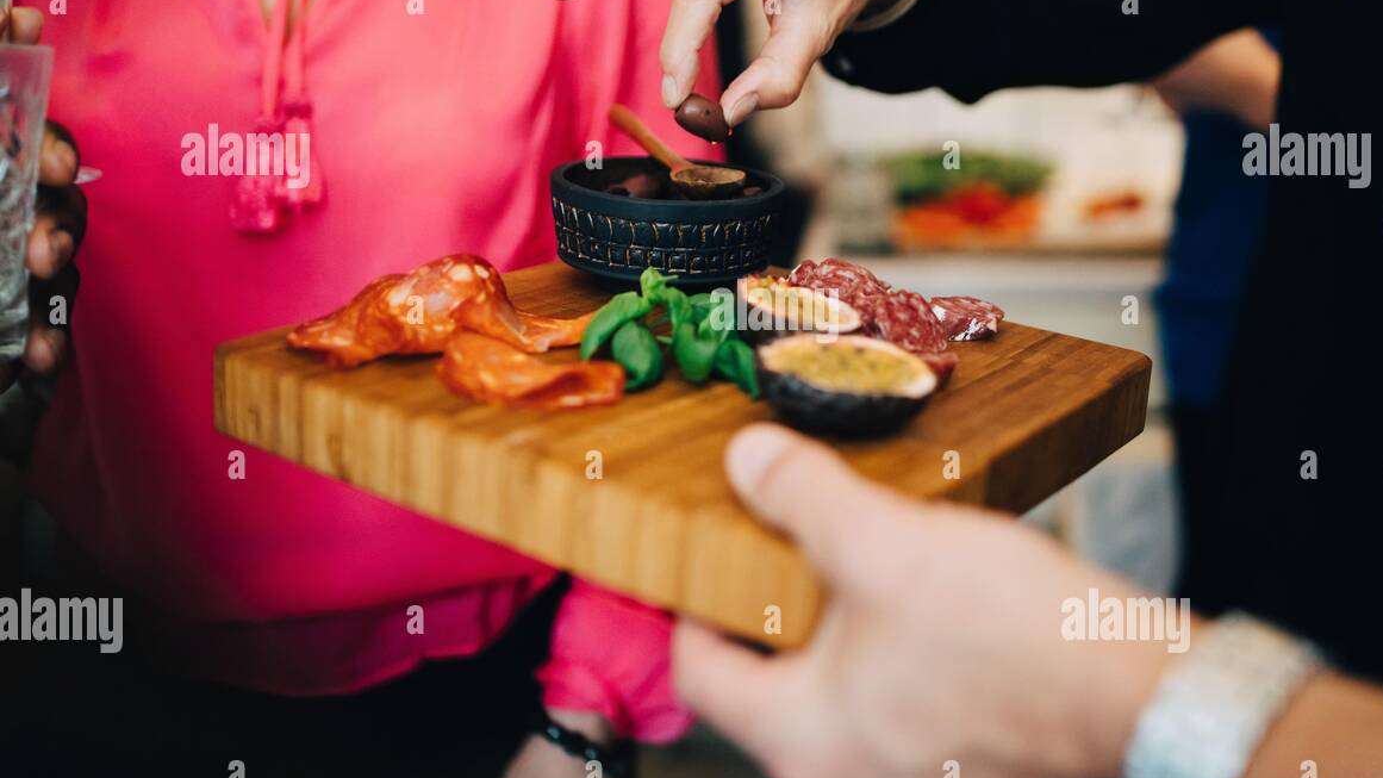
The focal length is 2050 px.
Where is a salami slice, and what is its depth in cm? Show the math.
Pixel: (525, 375)
Endpoints: (438, 362), (623, 393)
Size in the image = sqrt((623 - 438)^2 + (393 - 362)^2) = 188 px
True size: about 5.7 cm
Distance = focal length * true size / size in the image = 2050 * 5.7 / 188 = 62.2 cm
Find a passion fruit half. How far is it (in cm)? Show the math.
Pixel: (842, 384)
Endpoints: (759, 374), (933, 391)
Size in the image = sqrt((933 - 759)^2 + (391 - 374)^2) = 175 px
True size: about 5.2 cm
Distance = focal length * true size / size in the image = 2050 * 5.2 / 175 = 60.9 cm
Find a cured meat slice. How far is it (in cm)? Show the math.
Pixel: (431, 313)
Endpoints: (292, 333), (589, 317)
Size in the image = sqrt((589 - 292)^2 + (333 - 317)^2) = 297 px
True size: about 9.6 cm
Distance = focal length * true size / size in the image = 2050 * 9.6 / 297 = 66.3 cm
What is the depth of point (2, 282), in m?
0.632
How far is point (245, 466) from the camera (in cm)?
77.1
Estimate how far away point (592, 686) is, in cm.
74.3
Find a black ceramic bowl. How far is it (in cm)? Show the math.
Pixel: (660, 225)
Endpoints: (555, 213), (774, 235)
Size in the image = sqrt((774 - 555)^2 + (235 - 213)^2) = 220 px
True size: about 7.6 cm
Distance = focal length * true size / size in the image = 2050 * 7.6 / 220 = 70.8 cm
